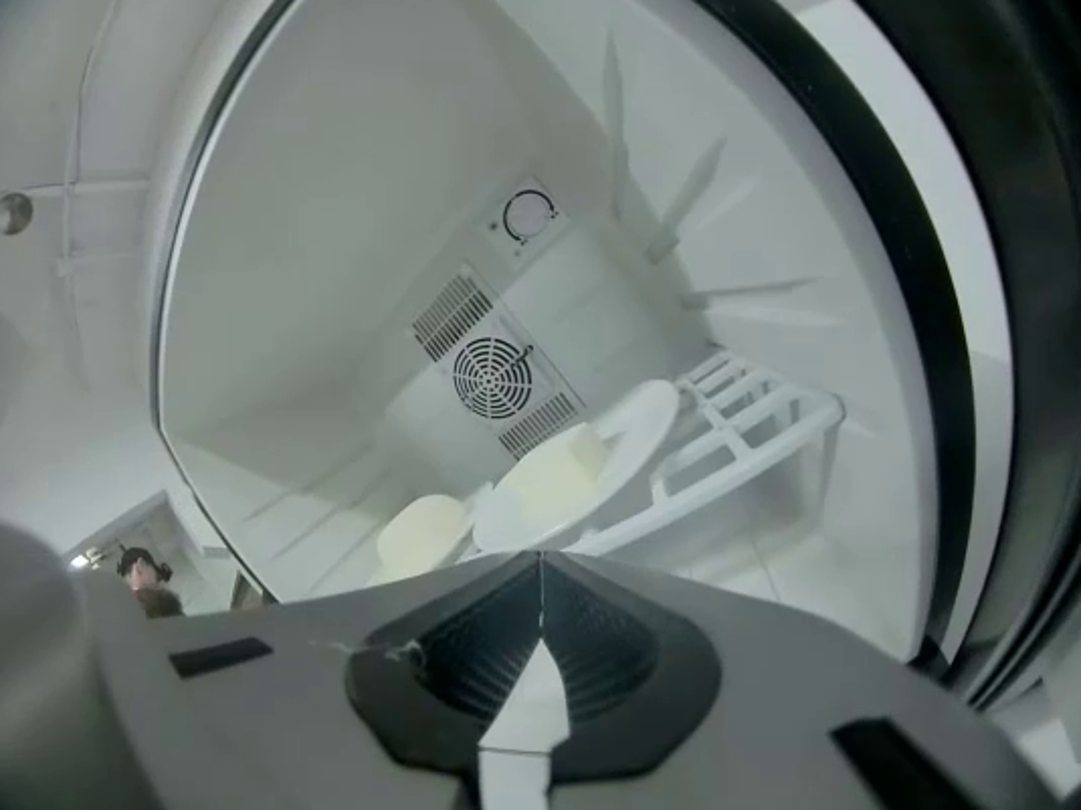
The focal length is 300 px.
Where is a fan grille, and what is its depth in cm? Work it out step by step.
Location: (489, 370)
Edge pixels: (493, 338), (493, 419)
Apparent span = 419 - 338 = 81 px
True span ≈ 8.0 cm
Distance from the camera = focal length · true span / apparent span = 300 · 8.0 / 81 = 29.6 cm
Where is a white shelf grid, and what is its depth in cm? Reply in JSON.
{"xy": [724, 431], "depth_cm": 11.6}
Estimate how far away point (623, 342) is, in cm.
25.9
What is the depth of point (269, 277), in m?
0.150
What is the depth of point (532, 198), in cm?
23.2
